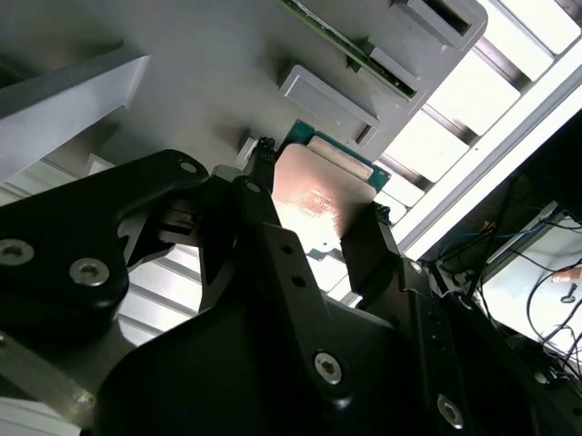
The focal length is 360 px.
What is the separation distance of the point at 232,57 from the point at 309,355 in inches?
6.86

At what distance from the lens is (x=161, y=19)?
18.4cm

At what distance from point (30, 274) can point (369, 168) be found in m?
0.114

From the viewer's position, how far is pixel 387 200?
0.819ft

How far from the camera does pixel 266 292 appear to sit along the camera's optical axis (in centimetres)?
7.4

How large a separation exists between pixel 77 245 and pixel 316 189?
9.2cm

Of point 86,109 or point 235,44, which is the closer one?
point 86,109

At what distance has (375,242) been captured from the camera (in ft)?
0.445

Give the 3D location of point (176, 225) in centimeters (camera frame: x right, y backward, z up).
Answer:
(-3.2, -10.3, -0.3)

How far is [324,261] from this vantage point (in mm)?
278

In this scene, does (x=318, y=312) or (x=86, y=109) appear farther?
(x=86, y=109)

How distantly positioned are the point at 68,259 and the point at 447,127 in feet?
0.715

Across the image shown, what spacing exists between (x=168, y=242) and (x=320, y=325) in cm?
5.5

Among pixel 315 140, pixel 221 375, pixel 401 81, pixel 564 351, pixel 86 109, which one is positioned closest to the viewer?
pixel 221 375

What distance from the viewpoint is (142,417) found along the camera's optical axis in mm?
50

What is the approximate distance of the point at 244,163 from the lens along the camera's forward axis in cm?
21.3

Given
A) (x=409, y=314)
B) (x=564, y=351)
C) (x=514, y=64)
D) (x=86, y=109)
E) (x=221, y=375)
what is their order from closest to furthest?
(x=221, y=375)
(x=409, y=314)
(x=86, y=109)
(x=514, y=64)
(x=564, y=351)

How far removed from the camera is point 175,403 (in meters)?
0.054

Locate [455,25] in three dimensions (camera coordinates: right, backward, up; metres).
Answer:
(0.078, -0.168, 0.090)

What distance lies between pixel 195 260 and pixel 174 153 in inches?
7.17

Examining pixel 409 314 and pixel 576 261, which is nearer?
pixel 409 314

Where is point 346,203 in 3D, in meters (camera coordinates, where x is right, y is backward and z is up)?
(0.023, -0.147, 0.005)

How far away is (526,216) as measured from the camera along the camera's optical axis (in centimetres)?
106.4
